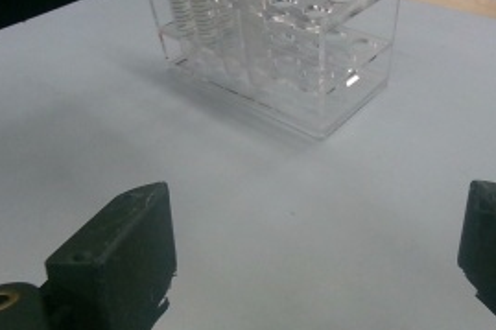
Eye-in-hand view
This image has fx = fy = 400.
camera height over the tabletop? approx. 16.1 centimetres
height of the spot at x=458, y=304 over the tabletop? approx. 0.0 centimetres
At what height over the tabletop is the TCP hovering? approx. 7.2 centimetres
